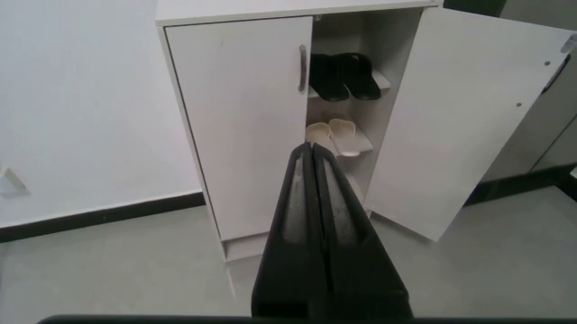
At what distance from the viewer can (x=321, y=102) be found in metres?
0.95

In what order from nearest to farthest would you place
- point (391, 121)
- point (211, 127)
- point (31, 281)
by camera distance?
point (211, 127)
point (391, 121)
point (31, 281)

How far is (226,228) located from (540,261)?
3.633 feet

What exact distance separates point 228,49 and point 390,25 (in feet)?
1.37

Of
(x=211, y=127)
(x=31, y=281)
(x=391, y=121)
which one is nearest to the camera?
(x=211, y=127)

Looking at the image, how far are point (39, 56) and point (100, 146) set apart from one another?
0.28 metres

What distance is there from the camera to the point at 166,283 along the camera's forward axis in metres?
0.94

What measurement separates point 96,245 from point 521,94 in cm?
126.5

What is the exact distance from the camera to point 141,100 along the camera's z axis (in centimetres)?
80.2

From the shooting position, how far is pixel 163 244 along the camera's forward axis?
102.7 centimetres

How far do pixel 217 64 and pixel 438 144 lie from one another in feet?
1.75

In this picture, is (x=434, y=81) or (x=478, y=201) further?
(x=478, y=201)

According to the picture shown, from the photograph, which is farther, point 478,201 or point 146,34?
point 478,201

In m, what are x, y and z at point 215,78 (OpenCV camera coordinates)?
(-0.126, -0.151, 0.515)

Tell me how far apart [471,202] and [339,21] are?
2.918 ft

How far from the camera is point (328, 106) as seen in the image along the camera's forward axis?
97.3 cm

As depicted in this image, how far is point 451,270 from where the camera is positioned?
3.298ft

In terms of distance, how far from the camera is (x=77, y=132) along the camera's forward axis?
82.1 centimetres

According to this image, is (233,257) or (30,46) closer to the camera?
(30,46)

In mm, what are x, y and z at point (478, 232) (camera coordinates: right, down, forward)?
(719, 254, 1106)

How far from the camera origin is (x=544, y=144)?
40.94 inches

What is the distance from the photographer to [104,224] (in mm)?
1068

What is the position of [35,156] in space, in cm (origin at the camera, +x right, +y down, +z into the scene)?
(-72.0, -2.6, 83.8)
